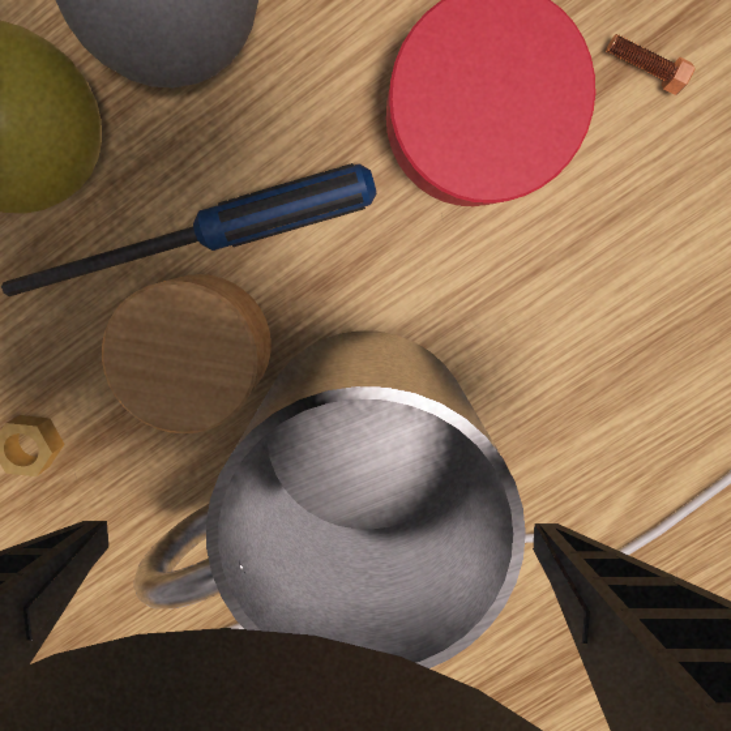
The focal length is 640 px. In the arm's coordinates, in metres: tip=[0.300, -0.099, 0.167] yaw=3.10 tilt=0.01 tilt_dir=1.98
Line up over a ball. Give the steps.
Ball: pixel (43, 123)
Going straight down, the gripper lands at: (339, 410)
Gap right in the image ≈ -0.079 m
Gap up in the image ≈ 0.093 m
Image right, in the arm's axes = (cos(yaw), sin(yaw)) = (cos(3.10), sin(3.10)) = (-0.999, 0.042)
Image up, in the arm's axes = (-sin(yaw), cos(yaw)) = (-0.042, -0.999)
Move = gap right · image right + gap up · image up = -0.079 · (-0.999, 0.042) + 0.093 · (-0.042, -0.999) = (0.075, -0.096) m
Goal = tip + move = (0.300, -0.099) + (0.075, -0.096) = (0.375, -0.195) m
Length of the move = √(0.075² + (-0.096)²) = 0.122 m
Lined up before the move (within 0.02 m)? 0.122 ≥ 0.02, so no
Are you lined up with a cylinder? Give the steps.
Cylinder: pixel (186, 353)
Going straight down, the gripper lands at: (339, 410)
Gap right in the image ≈ -0.046 m
Gap up in the image ≈ 0.027 m
Image right, in the arm's axes = (cos(yaw), sin(yaw)) = (cos(3.10), sin(3.10)) = (-0.999, 0.042)
Image up, in the arm's axes = (-sin(yaw), cos(yaw)) = (-0.042, -0.999)
Move = gap right · image right + gap up · image up = -0.046 · (-0.999, 0.042) + 0.027 · (-0.042, -0.999) = (0.045, -0.029) m
Goal = tip + move = (0.300, -0.099) + (0.045, -0.029) = (0.345, -0.128) m
Length of the move = √(0.045² + (-0.029)²) = 0.054 m
Lined up (within 0.02 m)? 0.054 ≥ 0.02, so no
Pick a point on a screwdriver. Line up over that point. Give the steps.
Screwdriver: pixel (234, 222)
Going straight down, the gripper lands at: (339, 410)
Gap right in the image ≈ -0.034 m
Gap up in the image ≈ 0.067 m
Image right, in the arm's axes = (cos(yaw), sin(yaw)) = (cos(3.10), sin(3.10)) = (-0.999, 0.042)
Image up, in the arm's axes = (-sin(yaw), cos(yaw)) = (-0.042, -0.999)
Move = gap right · image right + gap up · image up = -0.034 · (-0.999, 0.042) + 0.067 · (-0.042, -0.999) = (0.031, -0.068) m
Goal = tip + move = (0.300, -0.099) + (0.031, -0.068) = (0.331, -0.167) m
Length of the move = √(0.031² + (-0.068)²) = 0.075 m
Lined up before the move (within 0.02 m)? 0.075 ≥ 0.02, so no
